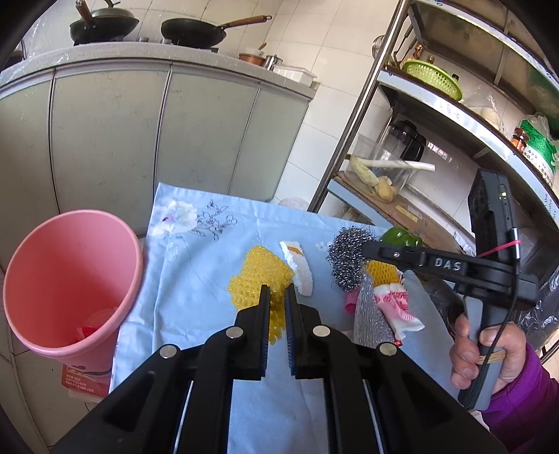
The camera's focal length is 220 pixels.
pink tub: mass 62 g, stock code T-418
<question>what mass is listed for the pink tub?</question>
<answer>62 g</answer>
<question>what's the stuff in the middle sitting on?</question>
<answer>It's on a table covered with a light blue, flower-patterned cloth.</answer>
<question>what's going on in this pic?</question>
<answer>A person's hand holds a black gripper device over a cluttered table in a kitchen, with a pink tub to the left and shelves to the right.</answer>
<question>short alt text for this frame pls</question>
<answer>Handheld gripper in a kitchen</answer>
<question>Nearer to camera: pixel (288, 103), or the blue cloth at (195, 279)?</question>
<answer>The blue cloth at (195, 279) sits closer.</answer>
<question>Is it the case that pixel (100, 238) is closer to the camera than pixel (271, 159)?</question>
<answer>Yes.</answer>
